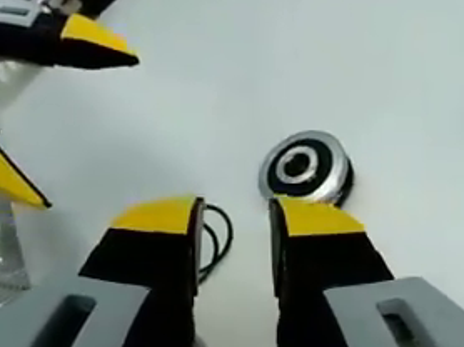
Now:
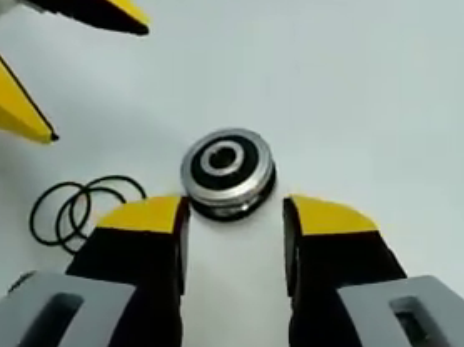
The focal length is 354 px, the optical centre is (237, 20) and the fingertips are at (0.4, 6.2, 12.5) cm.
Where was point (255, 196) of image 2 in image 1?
[335, 195]
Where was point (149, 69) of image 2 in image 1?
[178, 94]
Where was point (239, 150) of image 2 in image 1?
[312, 154]
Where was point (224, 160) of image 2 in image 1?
[299, 167]
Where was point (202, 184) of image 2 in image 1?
[282, 192]
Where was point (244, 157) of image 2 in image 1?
[318, 160]
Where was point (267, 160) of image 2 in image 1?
[342, 158]
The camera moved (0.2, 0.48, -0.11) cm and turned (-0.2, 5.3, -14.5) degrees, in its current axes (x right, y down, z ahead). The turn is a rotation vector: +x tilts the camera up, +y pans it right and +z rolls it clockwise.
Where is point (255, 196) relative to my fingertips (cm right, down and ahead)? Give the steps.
Same point in image 1: (335, 195)
Lens distortion: too large to triangulate
Depth ≈ 13.7 cm
Right of the camera ≈ 0.7 cm
Down from the camera ≈ 7.5 cm
Offset = (right, down, depth) - fingertips = (0.7, 7.5, 13.7) - (0.4, 6.2, 12.5) = (0.3, 1.3, 1.2) cm
Would the fingertips close on that exact spot? maybe
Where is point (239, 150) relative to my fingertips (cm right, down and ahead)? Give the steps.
Same point in image 1: (312, 154)
Lens distortion: too large to triangulate
Depth ≈ 14.7 cm
Right of the camera ≈ 0.1 cm
Down from the camera ≈ 5.7 cm
Offset = (right, down, depth) - fingertips = (0.1, 5.7, 14.7) - (0.4, 6.2, 12.5) = (-0.3, -0.5, 2.2) cm
Would the fingertips close on that exact spot? no
